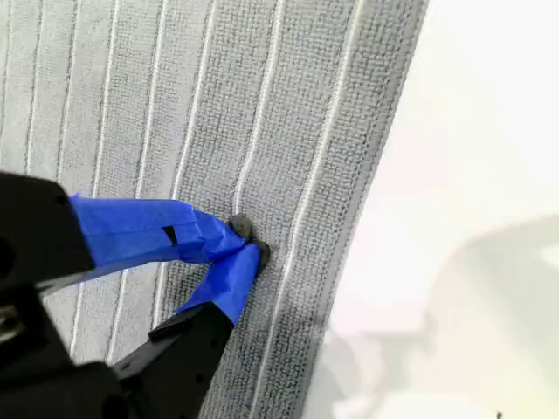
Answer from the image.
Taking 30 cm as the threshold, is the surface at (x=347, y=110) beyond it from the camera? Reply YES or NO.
NO
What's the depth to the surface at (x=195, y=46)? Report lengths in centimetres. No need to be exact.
14 cm
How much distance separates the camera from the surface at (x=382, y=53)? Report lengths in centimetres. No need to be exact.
11 cm
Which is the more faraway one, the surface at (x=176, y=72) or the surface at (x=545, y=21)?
the surface at (x=176, y=72)
